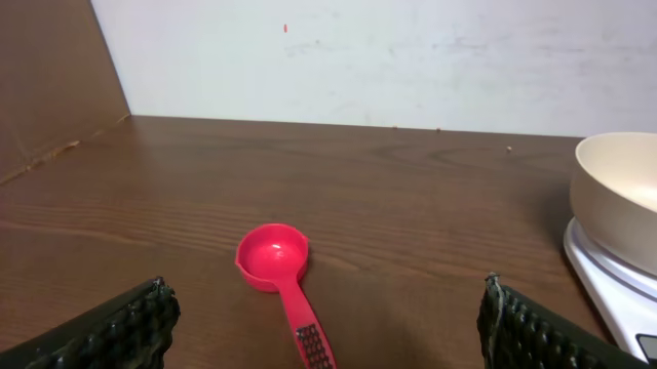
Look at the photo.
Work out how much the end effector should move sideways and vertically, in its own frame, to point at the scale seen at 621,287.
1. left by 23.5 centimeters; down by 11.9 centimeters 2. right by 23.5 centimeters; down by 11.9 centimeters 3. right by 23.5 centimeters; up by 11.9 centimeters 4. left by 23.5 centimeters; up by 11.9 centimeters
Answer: 2
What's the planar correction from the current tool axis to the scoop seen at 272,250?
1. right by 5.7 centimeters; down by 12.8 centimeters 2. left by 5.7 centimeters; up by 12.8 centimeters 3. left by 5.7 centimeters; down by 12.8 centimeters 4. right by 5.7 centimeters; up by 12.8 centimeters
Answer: 3
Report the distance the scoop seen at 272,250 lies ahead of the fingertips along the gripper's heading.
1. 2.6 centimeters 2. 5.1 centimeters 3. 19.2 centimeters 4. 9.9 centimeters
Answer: 3
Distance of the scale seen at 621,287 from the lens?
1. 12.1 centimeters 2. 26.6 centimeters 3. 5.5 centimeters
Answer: 2
